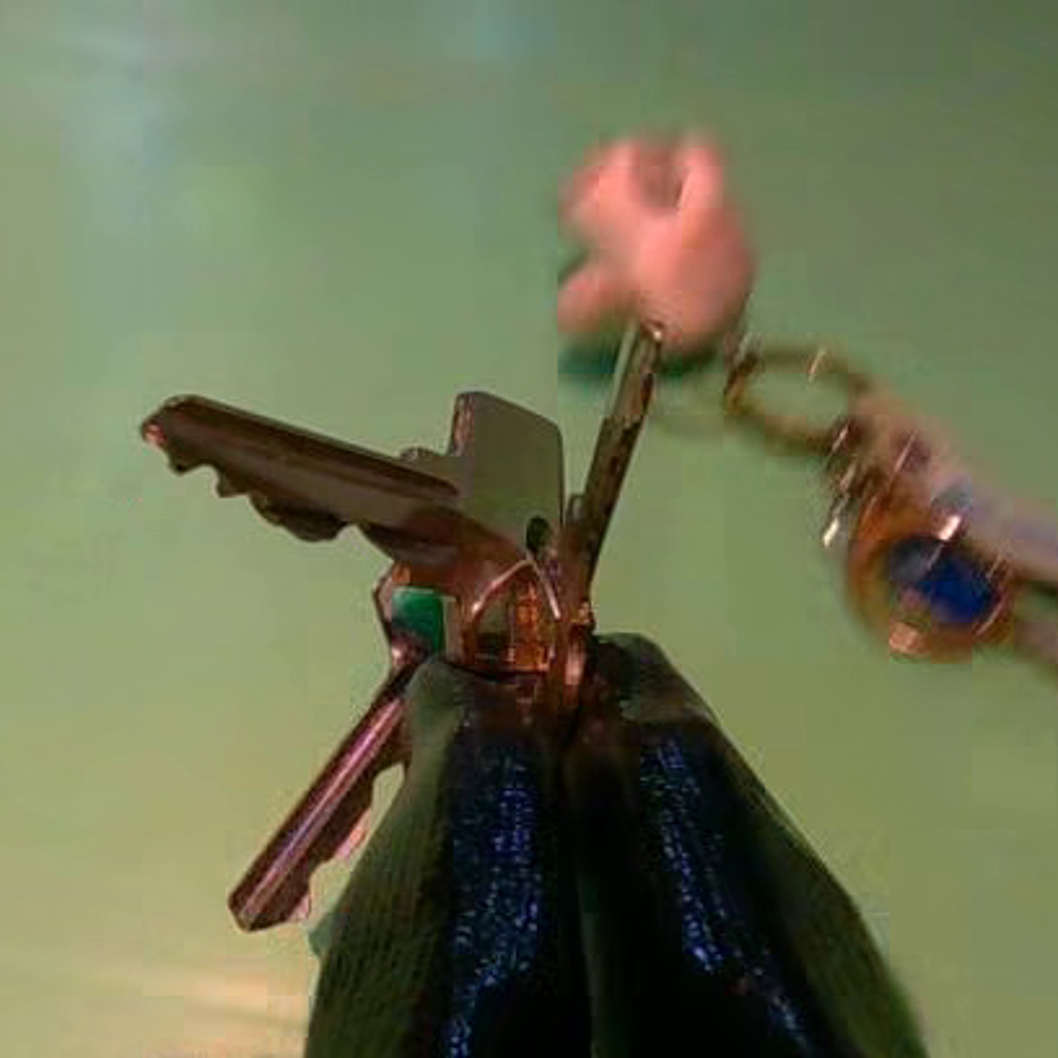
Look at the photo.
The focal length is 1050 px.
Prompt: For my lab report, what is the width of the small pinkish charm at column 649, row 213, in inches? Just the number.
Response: 1.3

